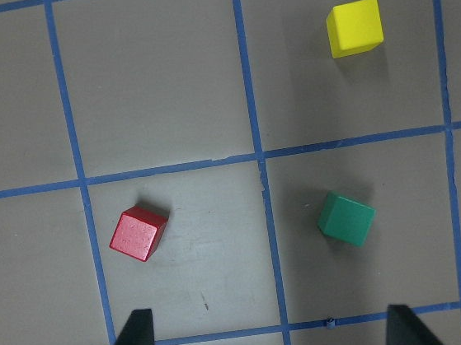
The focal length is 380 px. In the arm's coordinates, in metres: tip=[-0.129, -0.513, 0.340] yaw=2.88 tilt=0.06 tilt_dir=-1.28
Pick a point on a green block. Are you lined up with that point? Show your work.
Green block: at (345, 218)
Going straight down, the gripper lands at: (257, 205)
Gap right in the picture ≈ 0.104 m
Gap up in the picture ≈ -0.010 m
Picture right, in the arm's axes = (cos(yaw), sin(yaw)) = (cos(2.88), sin(2.88)) = (-0.966, 0.259)
Picture up, in the arm's axes = (-sin(yaw), cos(yaw)) = (-0.259, -0.966)
Move = gap right × picture right + gap up × picture up = 0.104 × (-0.966, 0.259) + (-0.010) × (-0.259, -0.966) = (-0.098, 0.037) m
Target = tip + move = (-0.129, -0.513) + (-0.098, 0.037) = (-0.227, -0.476) m
Length of the move = √((-0.098)² + 0.037²) = 0.105 m
Lined up (within 0.02 m)? 0.105 ≥ 0.02, so no
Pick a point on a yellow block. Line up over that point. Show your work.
Yellow block: at (355, 30)
Going straight down, the gripper lands at: (257, 205)
Gap right in the picture ≈ 0.113 m
Gap up in the picture ≈ 0.205 m
Picture right, in the arm's axes = (cos(yaw), sin(yaw)) = (cos(2.88), sin(2.88)) = (-0.966, 0.259)
Picture up, in the arm's axes = (-sin(yaw), cos(yaw)) = (-0.259, -0.966)
Move = gap right × picture right + gap up × picture up = 0.113 × (-0.966, 0.259) + 0.205 × (-0.259, -0.966) = (-0.162, -0.169) m
Target = tip + move = (-0.129, -0.513) + (-0.162, -0.169) = (-0.291, -0.682) m
Length of the move = √((-0.162)² + (-0.169)²) = 0.234 m
Lined up to begin with (within 0.02 m)? 0.234 ≥ 0.02, so no
